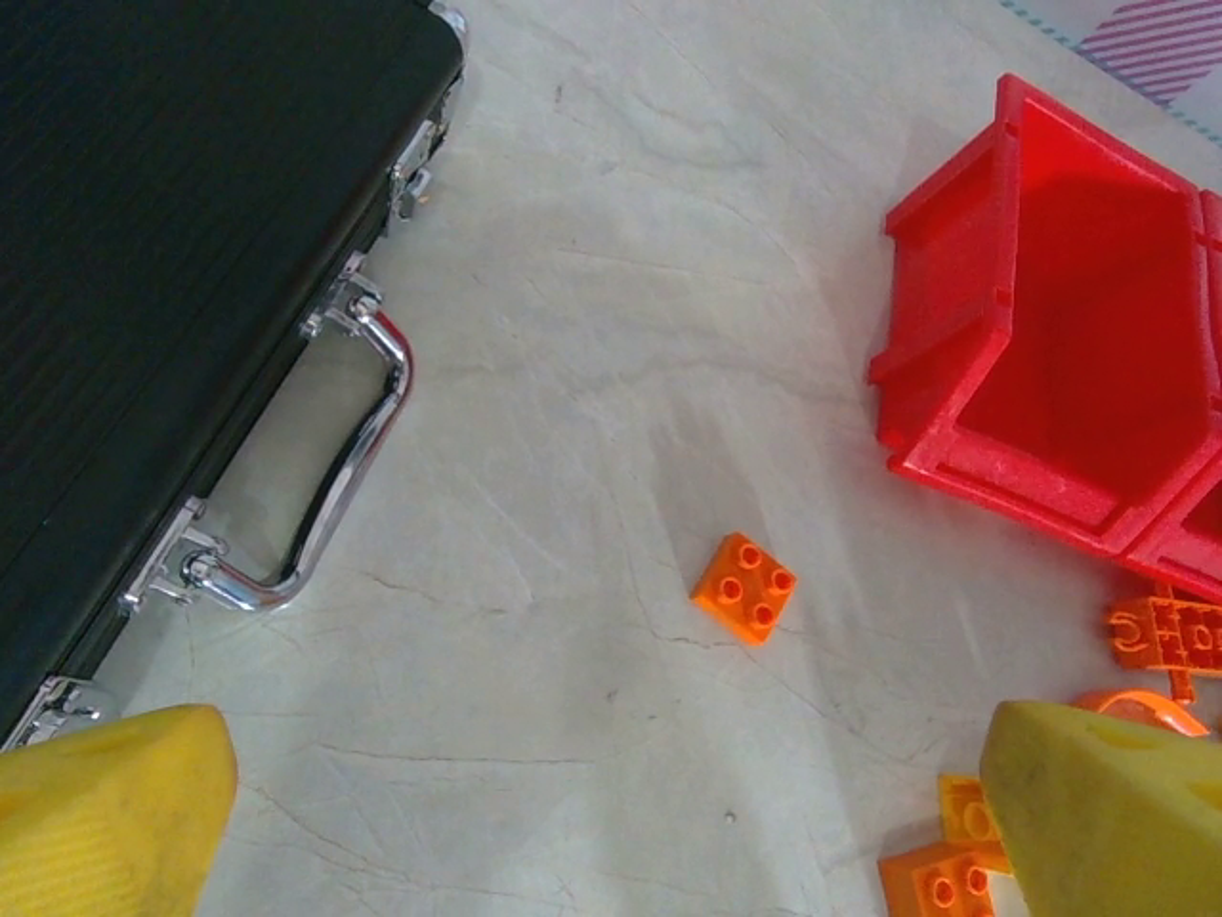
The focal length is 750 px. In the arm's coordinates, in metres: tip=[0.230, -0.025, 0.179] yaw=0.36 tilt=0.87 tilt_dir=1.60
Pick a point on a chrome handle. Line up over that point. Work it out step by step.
Chrome handle: pixel (346, 493)
Where the gripper would land: (414, 741)
Offset right in the image ≈ -0.030 m
Offset up in the image ≈ 0.077 m
Image right, in the arm's axes = (cos(yaw), sin(yaw)) = (cos(0.36), sin(0.36)) = (0.936, 0.352)
Image up, in the arm's axes = (-sin(yaw), cos(yaw)) = (-0.352, 0.936)
Move = offset right · image right + offset up · image up = -0.030 · (0.936, 0.352) + 0.077 · (-0.352, 0.936) = (-0.055, 0.062) m
Goal = tip + move = (0.230, -0.025) + (-0.055, 0.062) = (0.175, 0.037) m
Distance to move = √((-0.055)² + 0.062²) = 0.083 m
Lined up before the move (within 0.02 m)? 0.083 ≥ 0.02, so no
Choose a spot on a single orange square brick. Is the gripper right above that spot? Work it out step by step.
Single orange square brick: pixel (745, 587)
Where the gripper would land: (414, 741)
Offset right in the image ≈ 0.117 m
Offset up in the image ≈ 0.054 m
Image right, in the arm's axes = (cos(yaw), sin(yaw)) = (cos(0.36), sin(0.36)) = (0.936, 0.352)
Image up, in the arm's axes = (-sin(yaw), cos(yaw)) = (-0.352, 0.936)
Move = offset right · image right + offset up · image up = 0.117 · (0.936, 0.352) + 0.054 · (-0.352, 0.936) = (0.091, 0.092) m
Goal = tip + move = (0.230, -0.025) + (0.091, 0.092) = (0.321, 0.067) m
Distance to move = √(0.091² + 0.092²) = 0.129 m
Lined up (within 0.02 m)? 0.129 ≥ 0.02, so no
